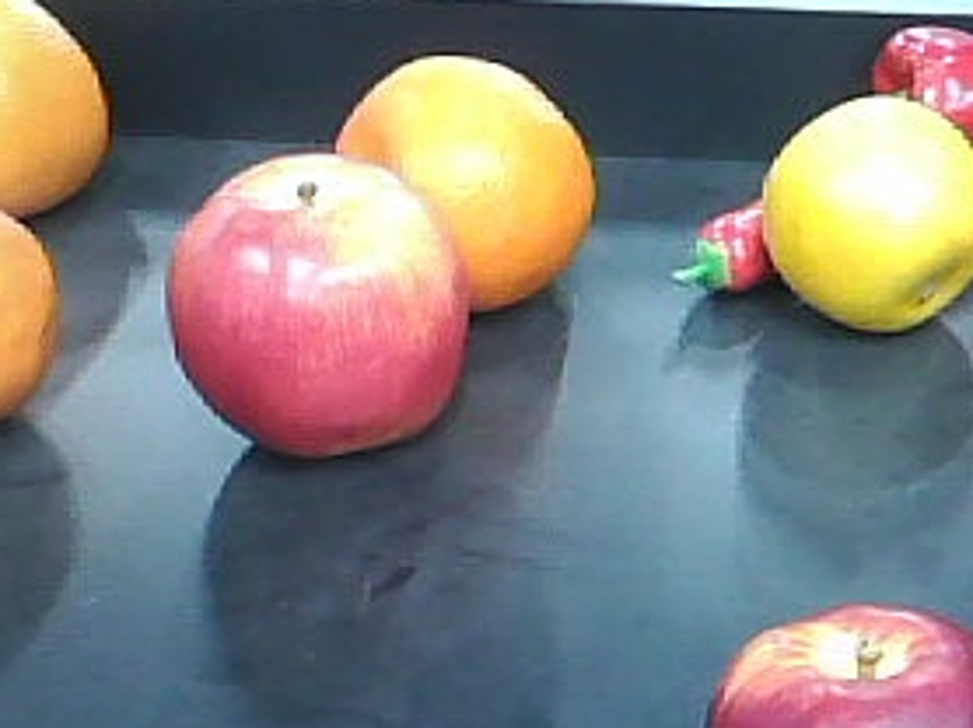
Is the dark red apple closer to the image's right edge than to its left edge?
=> no
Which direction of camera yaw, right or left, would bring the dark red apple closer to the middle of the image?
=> left
